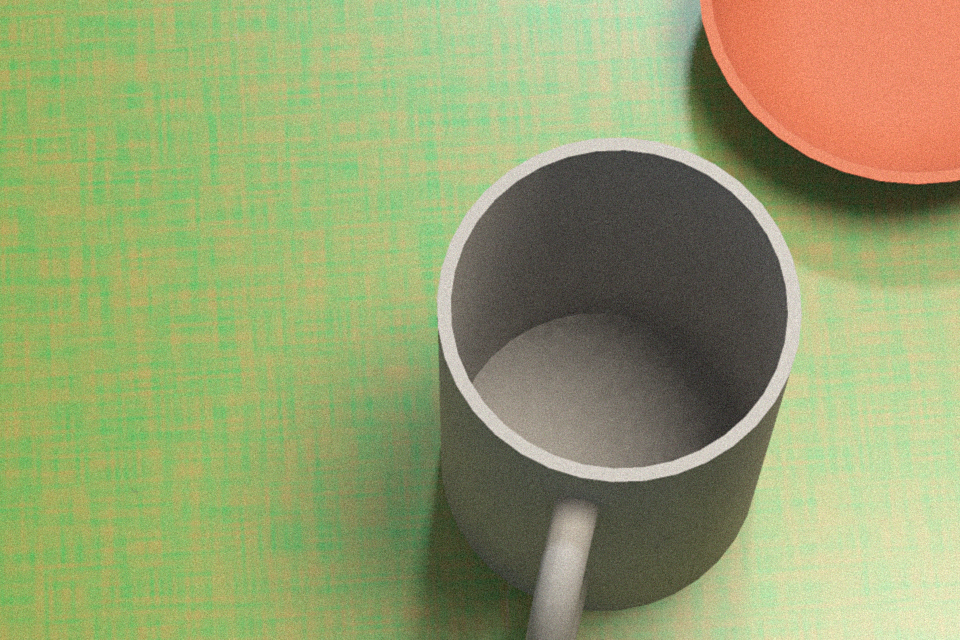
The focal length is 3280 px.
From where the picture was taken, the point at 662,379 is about 83.0 centimeters away.
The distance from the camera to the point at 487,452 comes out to 72.9 centimeters.
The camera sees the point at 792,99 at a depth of 85.1 centimeters.
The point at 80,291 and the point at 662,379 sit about 15.1 centimeters from each other.
